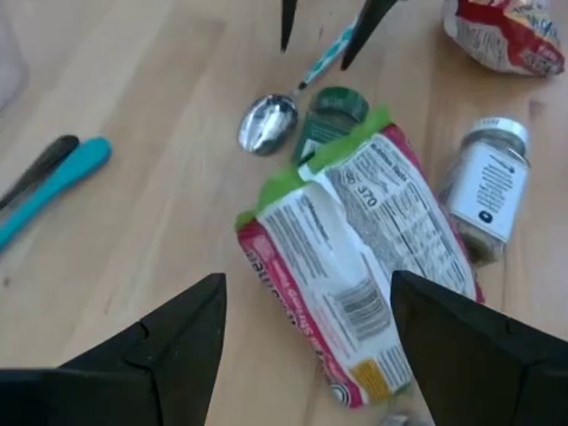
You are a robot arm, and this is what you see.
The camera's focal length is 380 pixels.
depth from camera for the surface at (18, 226)
[cm]
22.4
What's the depth of the surface at (194, 73) in this frame? [cm]
29.9
When you look at this photo, can you tell me which of the two, the surface at (149, 286) or the surface at (337, 58), is positioned farther away from the camera that took it?
surface at (337, 58)
Is it the surface at (565, 25) or the surface at (99, 72) that's closer to the camera?
surface at (99, 72)
How far does the camera sit from the surface at (121, 340)? [cm]
6.6
